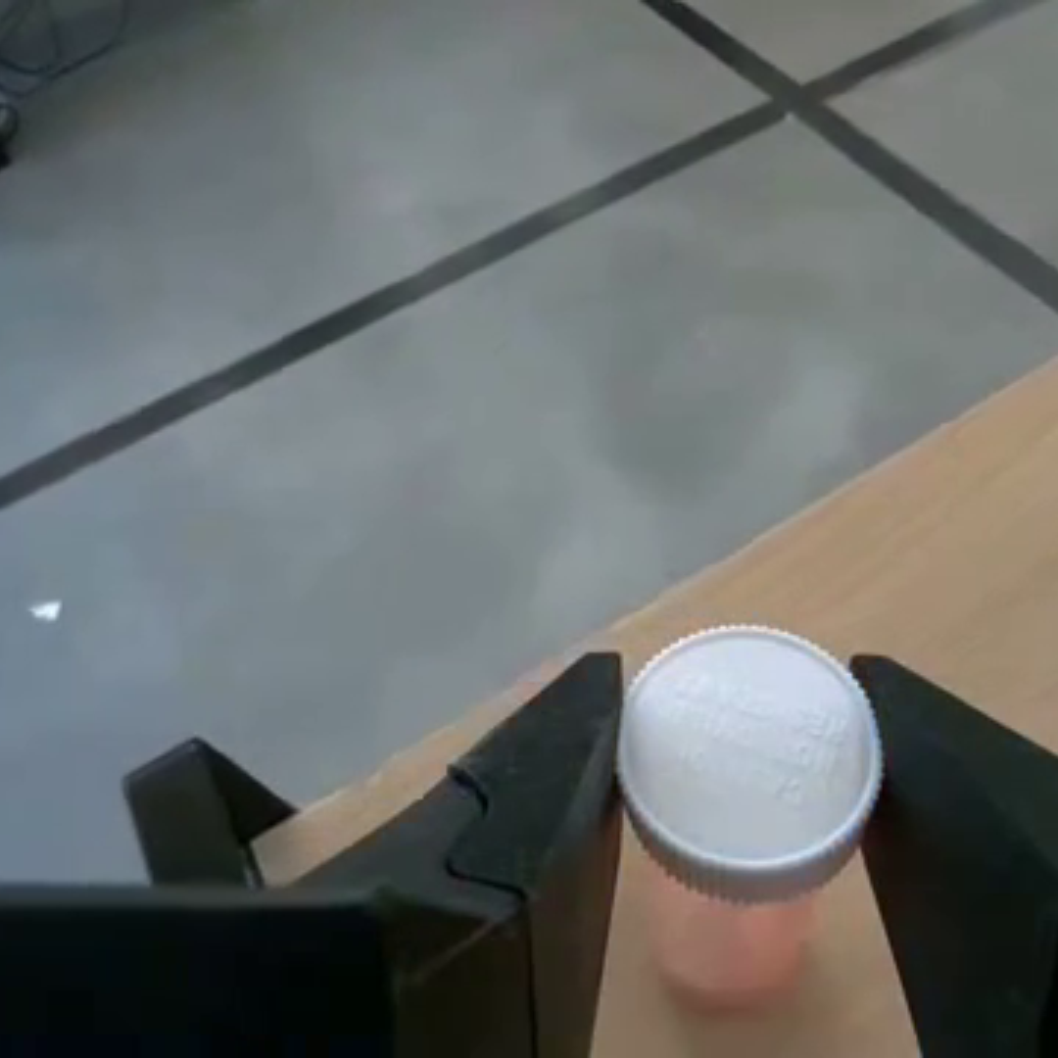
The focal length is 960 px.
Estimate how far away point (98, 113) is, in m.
2.094
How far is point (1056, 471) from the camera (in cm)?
17.6
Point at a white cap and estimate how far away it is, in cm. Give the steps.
Pixel: (747, 724)
Edge pixels: (749, 627), (749, 900)
Size in the image = 900 - 627 = 273 px
Physical size ≈ 2.6 cm
Distance = focal length × physical size / size in the image = 960 × 2.6 / 273 = 9.1 cm
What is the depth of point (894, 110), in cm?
180.1
